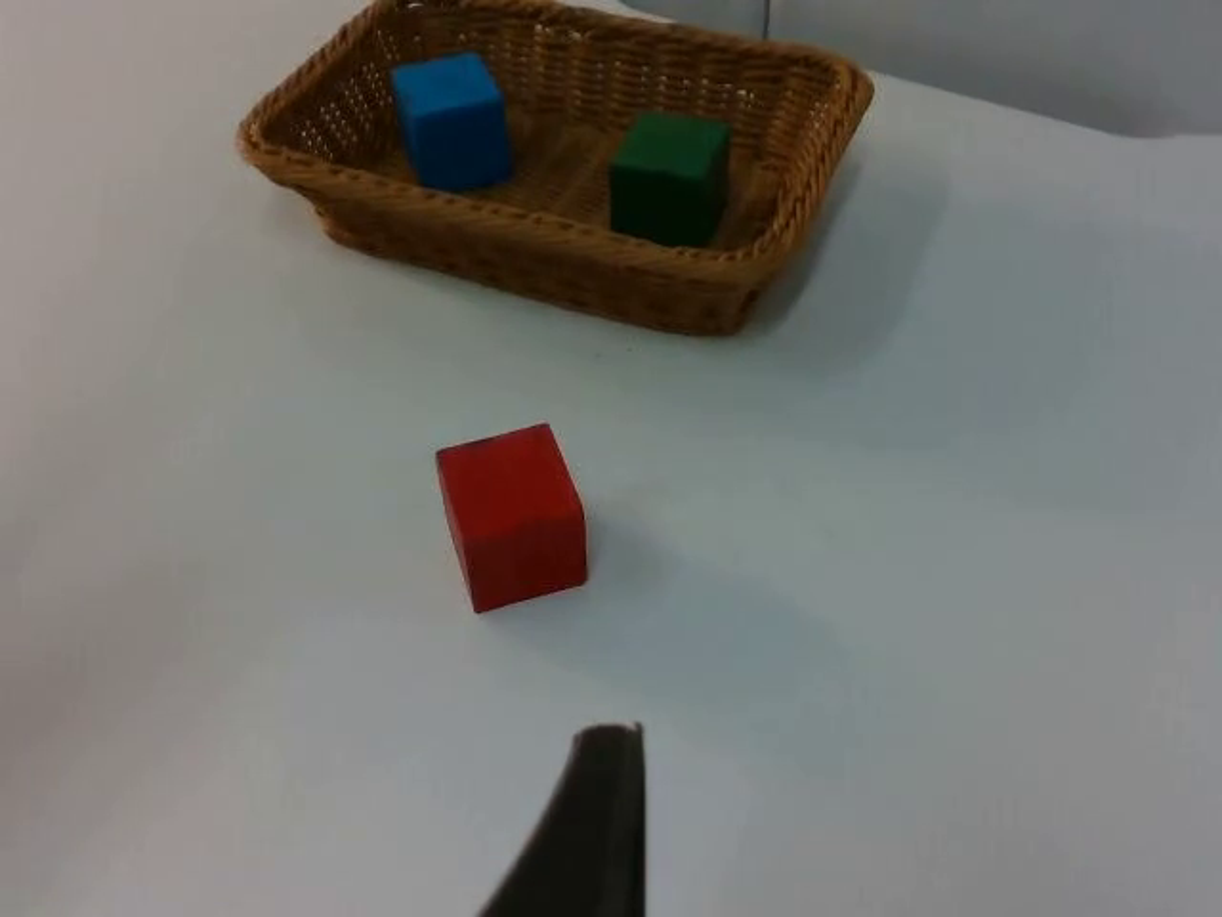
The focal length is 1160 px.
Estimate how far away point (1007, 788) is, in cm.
41.7
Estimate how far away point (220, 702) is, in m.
0.446
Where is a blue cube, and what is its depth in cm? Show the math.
Location: (447, 96)
Endpoints: (403, 133), (504, 113)
Size in the image = √((504 - 403)² + (133 - 113)²) = 103 px
Real size ≈ 5.4 cm
Depth = focal length × real size / size in the image = 1160 × 5.4 / 103 = 60.8 cm
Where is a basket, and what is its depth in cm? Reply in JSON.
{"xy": [575, 71], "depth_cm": 67.3}
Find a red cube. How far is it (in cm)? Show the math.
Location: (516, 514)
Endpoints: (494, 439), (537, 595)
Size in the image = √((537 - 494)² + (595 - 439)²) = 162 px
Real size ≈ 6.6 cm
Depth = focal length × real size / size in the image = 1160 × 6.6 / 162 = 47.3 cm
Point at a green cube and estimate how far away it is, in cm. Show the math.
Location: (673, 161)
Endpoints: (609, 176), (725, 182)
Size in the image = √((725 - 609)² + (182 - 176)²) = 116 px
Real size ≈ 6.0 cm
Depth = focal length × real size / size in the image = 1160 × 6.0 / 116 = 60.0 cm
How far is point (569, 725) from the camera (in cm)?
43.7
